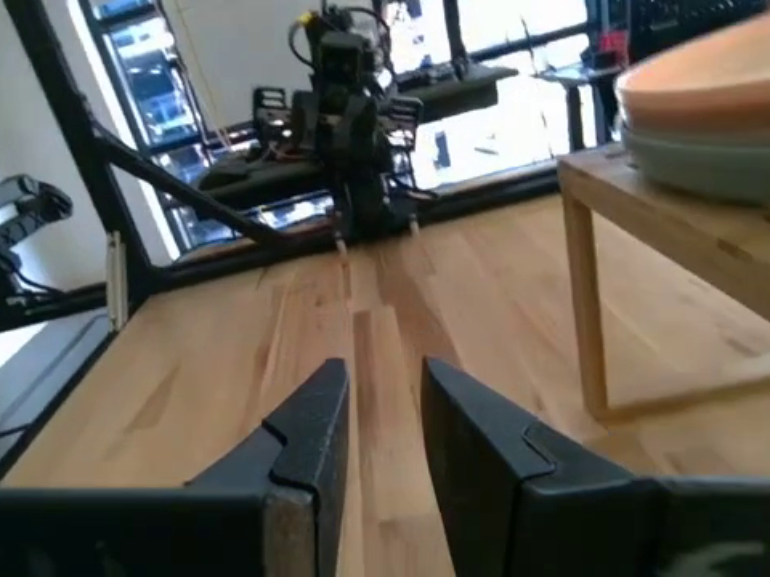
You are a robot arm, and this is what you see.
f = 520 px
Give me the fingertip distance to the tan plate at column 748, row 80. [inches]
Answer:
5.5 inches
